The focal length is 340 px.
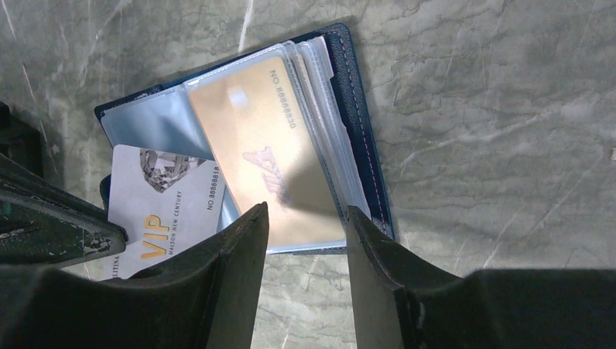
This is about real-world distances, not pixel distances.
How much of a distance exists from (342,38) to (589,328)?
0.13m

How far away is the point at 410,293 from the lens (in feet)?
0.14

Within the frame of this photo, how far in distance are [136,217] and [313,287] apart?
10.3 cm

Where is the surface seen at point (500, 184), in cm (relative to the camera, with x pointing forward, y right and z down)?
(13.0, 7.6, 0.4)

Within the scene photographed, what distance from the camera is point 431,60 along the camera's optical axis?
0.13 metres

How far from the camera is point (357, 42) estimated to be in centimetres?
13.6

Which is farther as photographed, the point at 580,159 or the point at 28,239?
the point at 28,239

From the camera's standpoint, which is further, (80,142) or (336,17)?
(80,142)

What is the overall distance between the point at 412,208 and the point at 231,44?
0.378 ft

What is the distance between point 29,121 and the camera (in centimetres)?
25.9

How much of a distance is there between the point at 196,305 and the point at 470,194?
0.11m

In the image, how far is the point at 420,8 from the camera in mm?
122

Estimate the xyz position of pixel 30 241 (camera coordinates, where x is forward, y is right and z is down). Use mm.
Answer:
(162, -131, 32)

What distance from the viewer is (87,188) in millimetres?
254

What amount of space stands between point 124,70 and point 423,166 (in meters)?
0.18

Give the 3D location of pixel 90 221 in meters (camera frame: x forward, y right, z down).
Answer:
(0.168, -0.107, 0.023)

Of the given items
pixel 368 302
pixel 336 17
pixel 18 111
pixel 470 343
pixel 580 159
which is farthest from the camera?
pixel 18 111

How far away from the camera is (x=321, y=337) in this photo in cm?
19.9

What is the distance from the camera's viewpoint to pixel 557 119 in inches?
4.51

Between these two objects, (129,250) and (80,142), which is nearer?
(129,250)

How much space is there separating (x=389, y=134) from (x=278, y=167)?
5.2cm

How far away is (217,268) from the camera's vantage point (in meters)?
0.08

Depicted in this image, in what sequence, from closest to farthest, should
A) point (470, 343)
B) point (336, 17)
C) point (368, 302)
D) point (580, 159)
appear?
point (470, 343)
point (368, 302)
point (580, 159)
point (336, 17)
